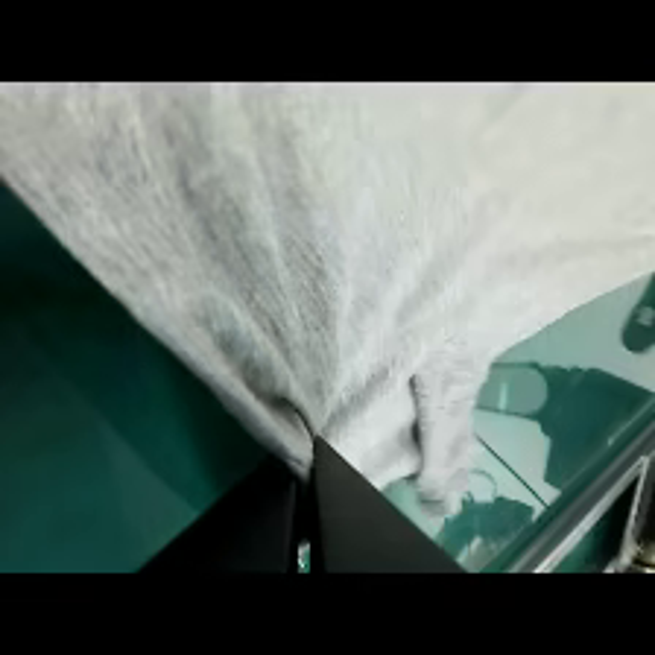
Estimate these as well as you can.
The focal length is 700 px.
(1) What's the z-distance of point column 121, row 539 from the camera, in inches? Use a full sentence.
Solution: Relative to the camera, point column 121, row 539 sits at a depth of 9.4in.
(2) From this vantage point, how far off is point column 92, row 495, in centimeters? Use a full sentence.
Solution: The camera is separated from point column 92, row 495 by 22.3cm.
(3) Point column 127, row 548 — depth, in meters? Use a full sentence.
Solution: Seen from the camera, point column 127, row 548 lies at a depth of 0.242m.
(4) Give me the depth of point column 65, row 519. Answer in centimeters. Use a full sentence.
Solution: Along the camera's viewing axis, point column 65, row 519 is 22.0cm out.
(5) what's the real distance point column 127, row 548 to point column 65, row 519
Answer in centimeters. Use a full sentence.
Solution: Measured in 3D, the distance from point column 127, row 548 to point column 65, row 519 is 3.1cm.
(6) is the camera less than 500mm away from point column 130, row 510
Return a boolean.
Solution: true
